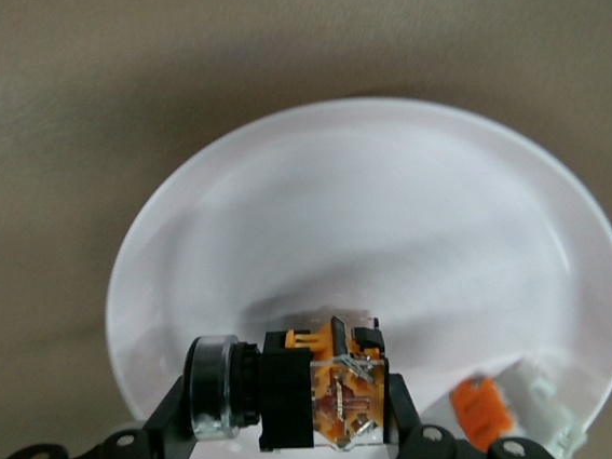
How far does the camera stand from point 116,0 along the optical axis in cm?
12.8

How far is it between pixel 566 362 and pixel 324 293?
9.9 centimetres

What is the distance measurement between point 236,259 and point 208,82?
62 millimetres

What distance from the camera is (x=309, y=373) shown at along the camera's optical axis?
13.1cm

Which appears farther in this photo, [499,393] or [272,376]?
[499,393]

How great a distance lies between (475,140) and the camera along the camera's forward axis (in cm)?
12.8

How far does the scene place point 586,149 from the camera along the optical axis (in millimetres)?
136

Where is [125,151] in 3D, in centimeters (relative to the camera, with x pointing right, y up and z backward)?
(-6.2, 2.7, -14.5)

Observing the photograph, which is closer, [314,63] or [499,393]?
[314,63]

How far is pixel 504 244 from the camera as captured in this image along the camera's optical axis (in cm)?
14.7

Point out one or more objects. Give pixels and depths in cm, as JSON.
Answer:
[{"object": "orange switch", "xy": [306, 387], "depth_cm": 13.1}]

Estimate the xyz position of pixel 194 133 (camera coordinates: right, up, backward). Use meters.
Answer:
(-0.037, 0.032, -0.142)

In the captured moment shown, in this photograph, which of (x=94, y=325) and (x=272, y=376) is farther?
(x=94, y=325)

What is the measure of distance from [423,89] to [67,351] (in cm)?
17.7

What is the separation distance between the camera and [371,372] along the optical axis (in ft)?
0.43

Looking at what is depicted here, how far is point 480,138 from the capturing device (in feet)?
0.41

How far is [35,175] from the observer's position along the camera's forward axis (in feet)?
0.49
